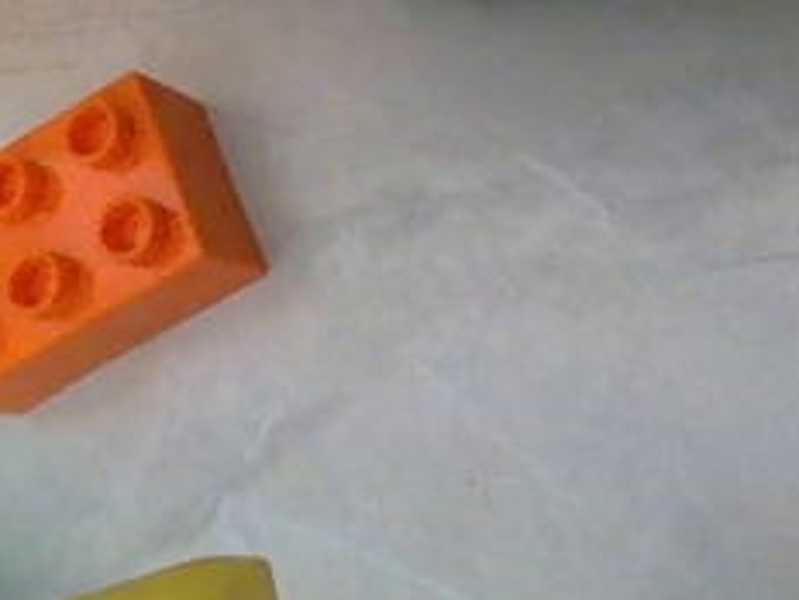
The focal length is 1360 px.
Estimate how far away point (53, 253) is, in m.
0.19
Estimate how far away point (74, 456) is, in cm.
20.7
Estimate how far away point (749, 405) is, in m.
0.18
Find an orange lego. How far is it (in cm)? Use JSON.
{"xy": [94, 232], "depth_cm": 19.0}
